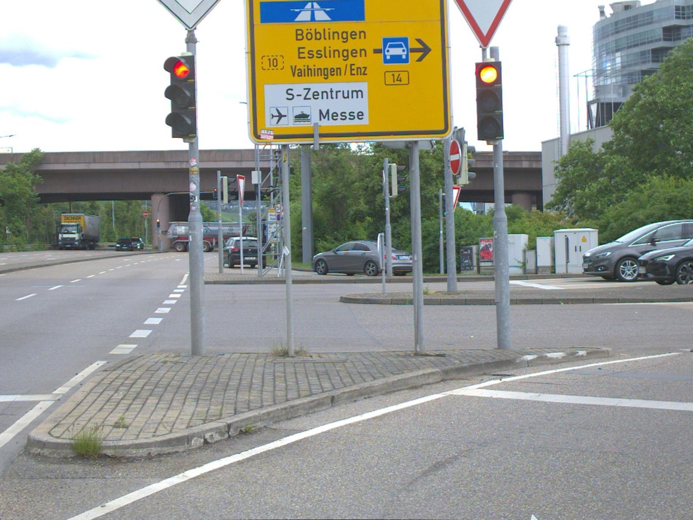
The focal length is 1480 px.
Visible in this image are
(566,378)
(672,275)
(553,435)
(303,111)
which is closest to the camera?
(553,435)

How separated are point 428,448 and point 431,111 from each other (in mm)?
6695

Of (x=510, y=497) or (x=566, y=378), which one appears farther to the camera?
(x=566, y=378)

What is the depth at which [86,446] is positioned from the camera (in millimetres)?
9416

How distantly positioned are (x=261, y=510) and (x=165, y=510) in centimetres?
53

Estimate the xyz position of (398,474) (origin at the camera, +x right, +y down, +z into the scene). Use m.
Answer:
(0.32, 1.33, 9.31)

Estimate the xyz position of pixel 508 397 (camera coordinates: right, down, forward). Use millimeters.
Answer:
(1432, 1202, 13113)

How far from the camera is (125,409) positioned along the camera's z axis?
1138cm

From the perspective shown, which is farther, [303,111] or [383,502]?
[303,111]

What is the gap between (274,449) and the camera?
10339 mm

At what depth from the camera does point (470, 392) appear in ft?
44.4

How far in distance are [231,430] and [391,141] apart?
6.49 m

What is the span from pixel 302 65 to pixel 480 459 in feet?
24.2

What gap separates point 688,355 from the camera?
17729mm

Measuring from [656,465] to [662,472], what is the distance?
1.10 ft

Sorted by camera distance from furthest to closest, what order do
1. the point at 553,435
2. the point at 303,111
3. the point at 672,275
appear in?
the point at 672,275 > the point at 303,111 > the point at 553,435

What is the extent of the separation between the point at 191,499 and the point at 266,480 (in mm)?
727

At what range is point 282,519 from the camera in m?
7.88

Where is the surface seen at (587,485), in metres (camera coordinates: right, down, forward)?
(1.44, 1.34, 8.88)

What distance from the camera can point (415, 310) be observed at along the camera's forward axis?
90.6 ft

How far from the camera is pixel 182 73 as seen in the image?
53.0ft

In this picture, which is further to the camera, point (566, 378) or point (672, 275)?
point (672, 275)

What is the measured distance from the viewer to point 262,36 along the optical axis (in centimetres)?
1631
